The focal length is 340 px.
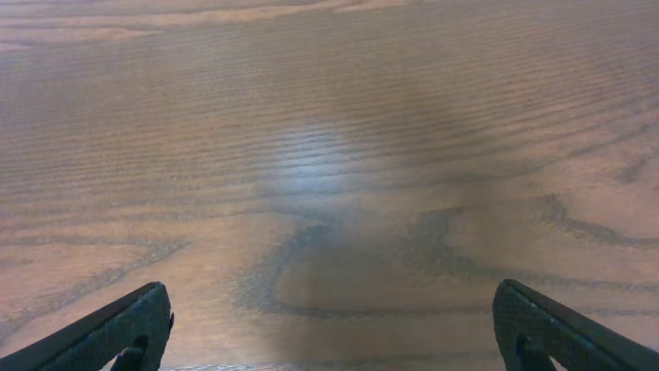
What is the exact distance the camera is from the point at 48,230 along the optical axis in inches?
7.62

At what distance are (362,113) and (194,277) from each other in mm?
143

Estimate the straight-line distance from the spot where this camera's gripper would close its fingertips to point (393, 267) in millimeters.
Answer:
92

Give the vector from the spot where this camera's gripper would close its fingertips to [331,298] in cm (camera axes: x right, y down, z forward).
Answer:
(0.3, 2.4, 7.8)

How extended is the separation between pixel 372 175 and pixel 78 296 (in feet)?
0.573

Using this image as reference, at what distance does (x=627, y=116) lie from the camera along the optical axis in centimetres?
21.5

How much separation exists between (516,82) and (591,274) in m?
0.131

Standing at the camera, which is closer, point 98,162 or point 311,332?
point 311,332

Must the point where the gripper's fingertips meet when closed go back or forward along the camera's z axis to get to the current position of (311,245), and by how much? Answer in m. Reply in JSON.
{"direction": "forward", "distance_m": 0.090}

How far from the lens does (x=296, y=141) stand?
8.48 inches

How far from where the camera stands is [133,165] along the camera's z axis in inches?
8.32

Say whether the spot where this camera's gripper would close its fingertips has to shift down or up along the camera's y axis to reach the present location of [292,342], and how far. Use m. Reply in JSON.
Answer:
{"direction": "down", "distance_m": 0.043}

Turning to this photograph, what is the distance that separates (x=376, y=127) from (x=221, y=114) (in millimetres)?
104

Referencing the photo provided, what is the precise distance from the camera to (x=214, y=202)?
198 mm

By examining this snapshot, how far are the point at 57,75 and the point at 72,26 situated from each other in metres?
0.055

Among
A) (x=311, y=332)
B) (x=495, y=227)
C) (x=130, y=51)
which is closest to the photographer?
(x=311, y=332)

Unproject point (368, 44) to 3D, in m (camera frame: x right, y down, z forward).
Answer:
(0.031, -0.105, 0.251)

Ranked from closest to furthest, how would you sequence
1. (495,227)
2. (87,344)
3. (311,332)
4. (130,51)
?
1. (87,344)
2. (311,332)
3. (495,227)
4. (130,51)

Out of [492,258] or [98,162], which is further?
[98,162]

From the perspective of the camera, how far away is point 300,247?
0.606 ft

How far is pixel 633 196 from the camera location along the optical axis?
0.191 metres

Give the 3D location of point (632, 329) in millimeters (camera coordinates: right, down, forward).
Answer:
(149, 70, 161)

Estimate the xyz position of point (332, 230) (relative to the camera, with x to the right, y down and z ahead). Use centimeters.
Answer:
(0.3, 2.6, 18.9)

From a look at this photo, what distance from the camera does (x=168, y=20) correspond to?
27.2 centimetres

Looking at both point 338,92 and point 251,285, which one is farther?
point 338,92

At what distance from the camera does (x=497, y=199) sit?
19.3 cm

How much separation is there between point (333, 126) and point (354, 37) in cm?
8.4
